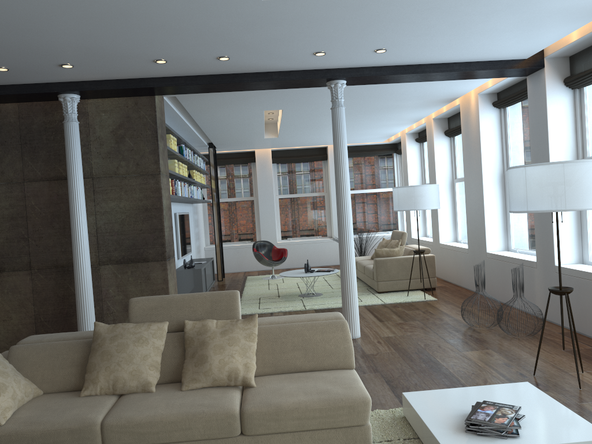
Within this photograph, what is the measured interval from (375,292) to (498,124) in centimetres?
325

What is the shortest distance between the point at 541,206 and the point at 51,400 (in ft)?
12.0

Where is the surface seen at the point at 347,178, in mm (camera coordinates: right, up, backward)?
(574, 490, -5756)

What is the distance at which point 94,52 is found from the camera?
452 centimetres

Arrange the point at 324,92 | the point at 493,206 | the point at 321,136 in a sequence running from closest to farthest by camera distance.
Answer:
the point at 324,92 → the point at 493,206 → the point at 321,136

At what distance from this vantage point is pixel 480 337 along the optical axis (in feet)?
18.0

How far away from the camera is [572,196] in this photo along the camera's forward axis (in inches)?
147

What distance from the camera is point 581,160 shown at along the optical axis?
3.73 meters

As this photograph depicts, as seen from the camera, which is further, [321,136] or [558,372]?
[321,136]

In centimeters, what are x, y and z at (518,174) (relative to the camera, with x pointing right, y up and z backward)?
(172, 37, -398)

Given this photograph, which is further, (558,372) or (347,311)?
(347,311)

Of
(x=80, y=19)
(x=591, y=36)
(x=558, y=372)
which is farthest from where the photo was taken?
(x=591, y=36)

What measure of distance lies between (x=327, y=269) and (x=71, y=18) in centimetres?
597

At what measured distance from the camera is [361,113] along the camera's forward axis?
8426mm

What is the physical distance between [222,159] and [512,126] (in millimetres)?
7437

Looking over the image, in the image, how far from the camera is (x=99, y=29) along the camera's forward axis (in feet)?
13.1

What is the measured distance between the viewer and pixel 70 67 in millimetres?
4890

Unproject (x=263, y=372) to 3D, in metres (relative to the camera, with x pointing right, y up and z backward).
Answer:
(-0.22, -1.02, -3.48)

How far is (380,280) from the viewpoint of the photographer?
8.40 metres

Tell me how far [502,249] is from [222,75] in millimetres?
4786

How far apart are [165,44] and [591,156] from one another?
15.0 ft

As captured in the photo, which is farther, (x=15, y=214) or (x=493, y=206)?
(x=493, y=206)

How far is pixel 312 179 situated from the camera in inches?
519
